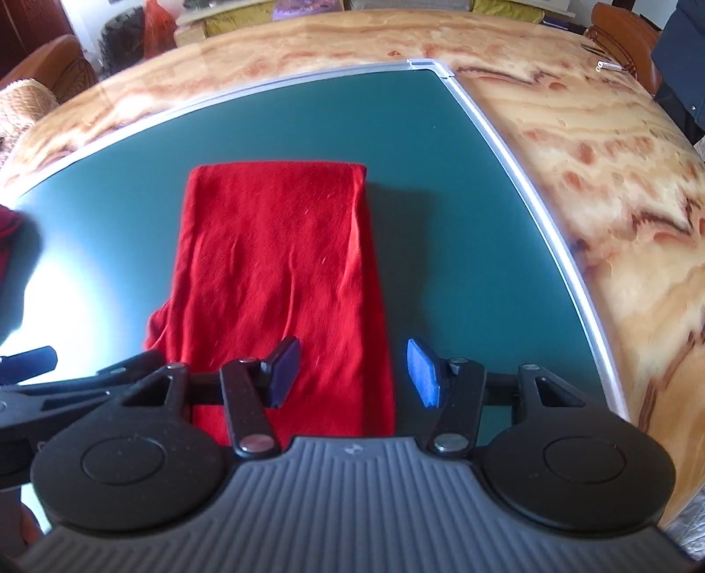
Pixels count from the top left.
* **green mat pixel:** (441, 176)
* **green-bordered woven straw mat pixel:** no green-bordered woven straw mat in this image
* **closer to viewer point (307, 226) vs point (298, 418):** point (298, 418)
